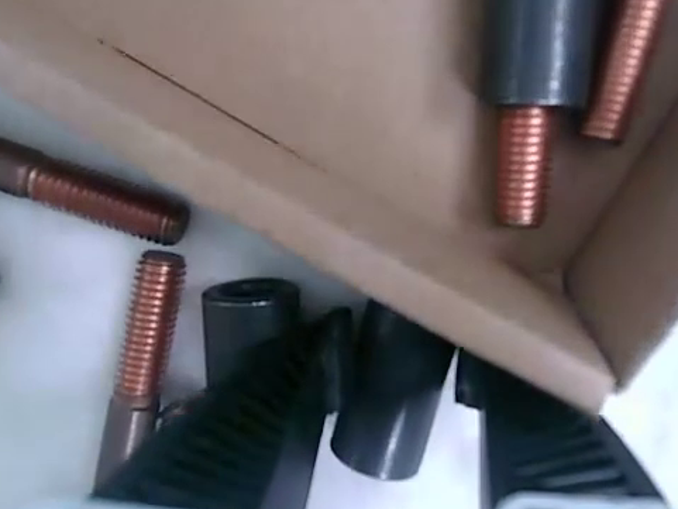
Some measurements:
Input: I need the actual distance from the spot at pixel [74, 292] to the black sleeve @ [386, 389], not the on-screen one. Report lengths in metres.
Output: Approximately 0.063 meters.
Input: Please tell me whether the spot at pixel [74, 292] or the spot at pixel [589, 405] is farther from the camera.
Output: The spot at pixel [74, 292] sits farther back.
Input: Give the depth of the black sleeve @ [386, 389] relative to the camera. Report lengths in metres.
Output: About 0.114 meters from the camera.
